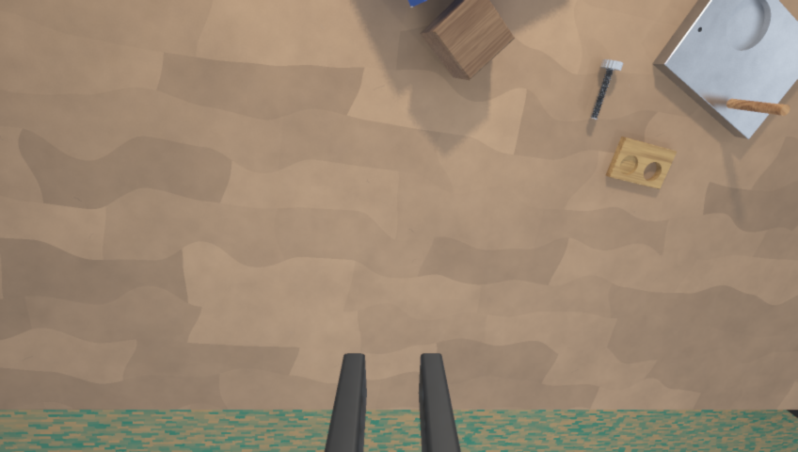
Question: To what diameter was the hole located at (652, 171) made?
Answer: 2.2 centimetres

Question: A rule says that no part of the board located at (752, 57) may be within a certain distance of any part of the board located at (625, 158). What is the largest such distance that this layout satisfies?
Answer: 5.1 centimetres

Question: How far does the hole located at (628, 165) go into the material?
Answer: 0.4 centimetres

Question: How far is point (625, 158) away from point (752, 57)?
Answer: 15.2 centimetres

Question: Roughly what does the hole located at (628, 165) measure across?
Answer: 2.2 centimetres

